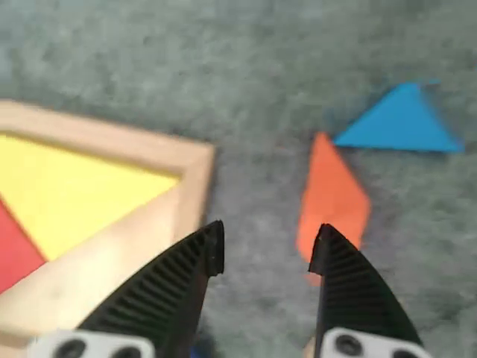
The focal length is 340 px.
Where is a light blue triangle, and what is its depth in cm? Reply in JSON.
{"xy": [403, 122], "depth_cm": 12.9}
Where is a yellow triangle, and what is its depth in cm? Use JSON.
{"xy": [65, 194], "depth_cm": 14.5}
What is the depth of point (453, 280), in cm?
14.9
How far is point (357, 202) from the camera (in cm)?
14.1
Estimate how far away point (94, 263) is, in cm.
15.9
